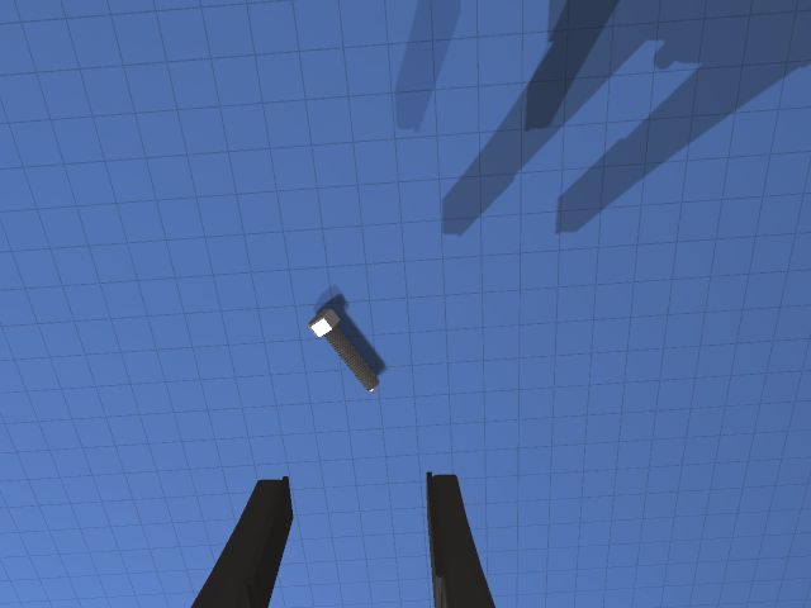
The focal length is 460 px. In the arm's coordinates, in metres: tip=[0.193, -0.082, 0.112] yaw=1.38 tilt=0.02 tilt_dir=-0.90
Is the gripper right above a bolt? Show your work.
Bolt: pixel (344, 347)
Going straight down, the gripper lands at: (377, 347)
Error right in the image ≈ -0.012 m
Error up in the image ≈ 0.003 m
Image right, in the arm's axes = (cos(yaw), sin(yaw)) = (cos(1.38), sin(1.38)) = (0.190, 0.982)
Image up, in the arm's axes = (-sin(yaw), cos(yaw)) = (-0.982, 0.190)
Move = error right × image right + error up × image up = -0.012 × (0.190, 0.982) + 0.003 × (-0.982, 0.190) = (-0.005, -0.011) m
New position = tip + move = (0.193, -0.082) + (-0.005, -0.011) = (0.188, -0.093) m
Length of the move = √((-0.005)² + (-0.011)²) = 0.012 m
Lined up (within 0.02 m)? 0.012 < 0.02, so yes
